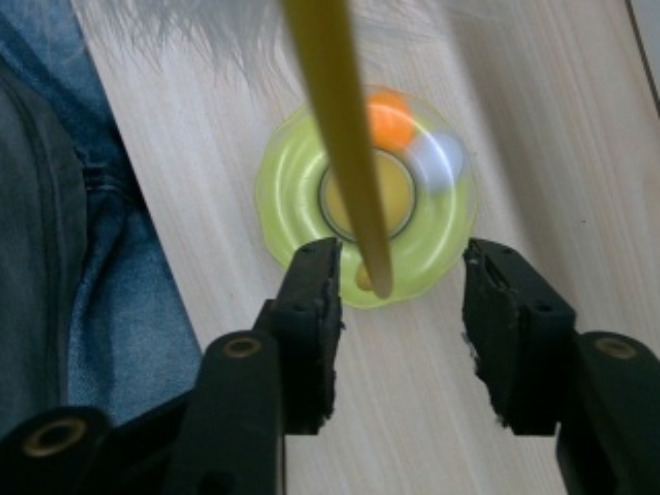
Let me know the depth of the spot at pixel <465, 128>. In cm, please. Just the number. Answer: 21.8
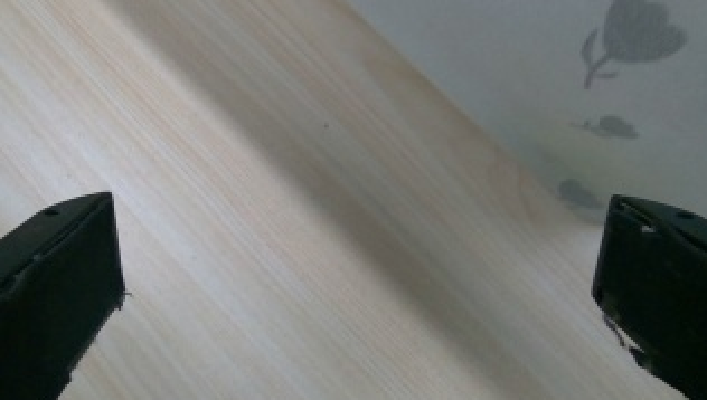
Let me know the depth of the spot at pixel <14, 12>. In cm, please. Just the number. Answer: 23.6
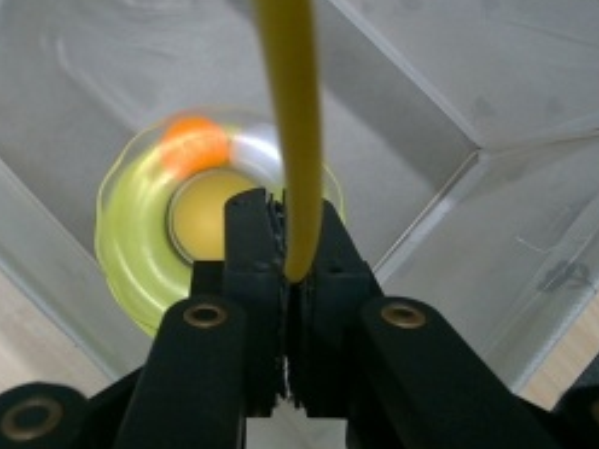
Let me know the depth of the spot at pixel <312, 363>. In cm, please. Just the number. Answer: 8.5
